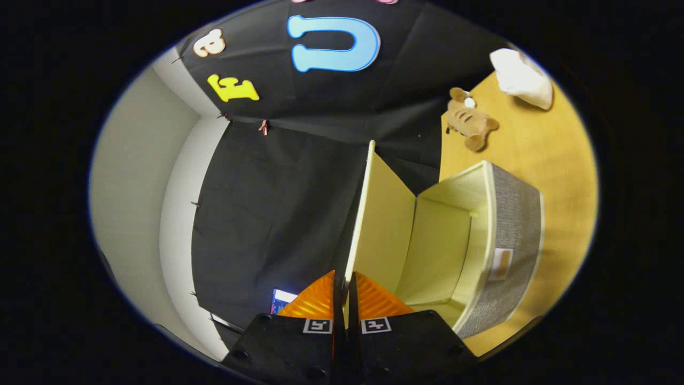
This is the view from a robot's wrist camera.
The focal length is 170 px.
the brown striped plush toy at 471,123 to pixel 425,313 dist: 464 mm
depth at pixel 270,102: 796 mm
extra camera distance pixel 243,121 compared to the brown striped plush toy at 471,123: 724 mm
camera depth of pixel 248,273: 845 mm
